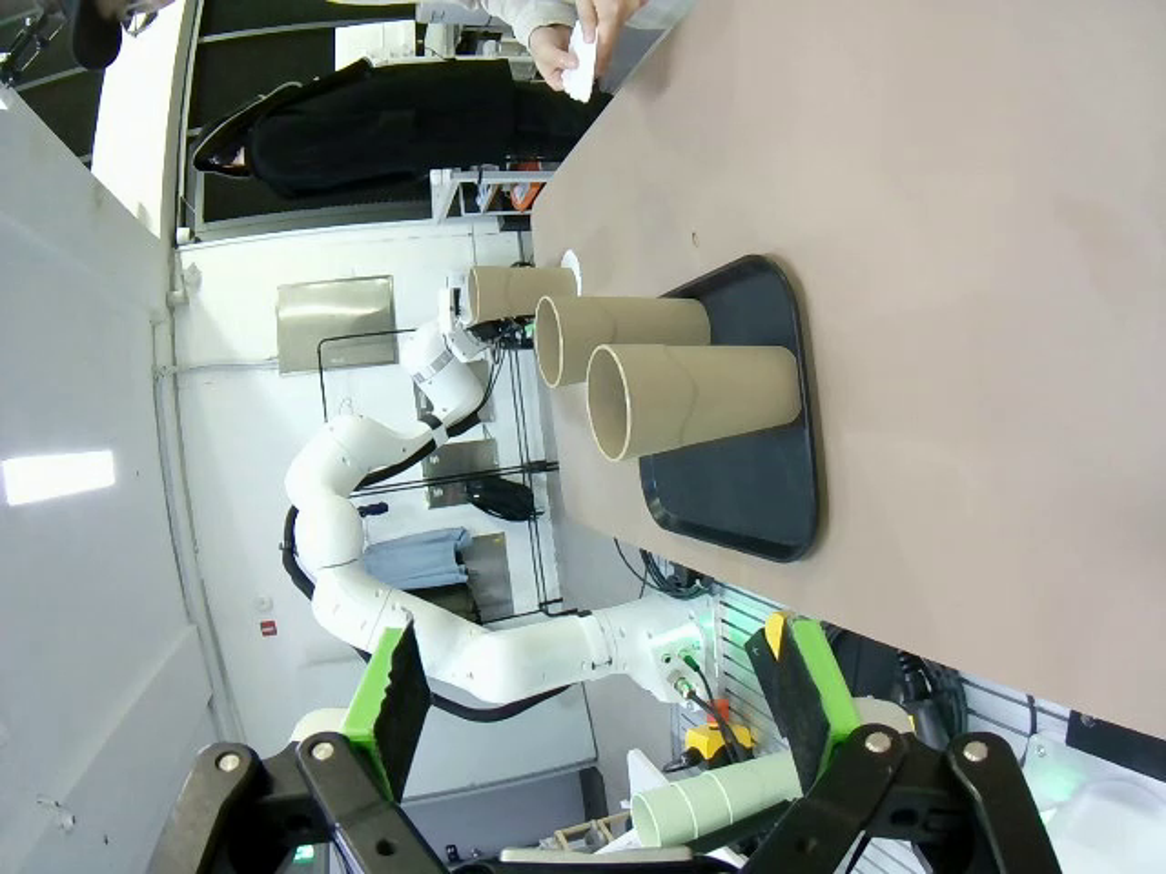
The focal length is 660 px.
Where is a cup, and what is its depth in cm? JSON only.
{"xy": [572, 326], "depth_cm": 57.0}
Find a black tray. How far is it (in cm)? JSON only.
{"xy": [738, 492], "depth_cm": 62.5}
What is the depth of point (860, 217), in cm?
41.4
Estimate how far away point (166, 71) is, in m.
3.307
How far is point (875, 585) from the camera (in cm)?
45.3
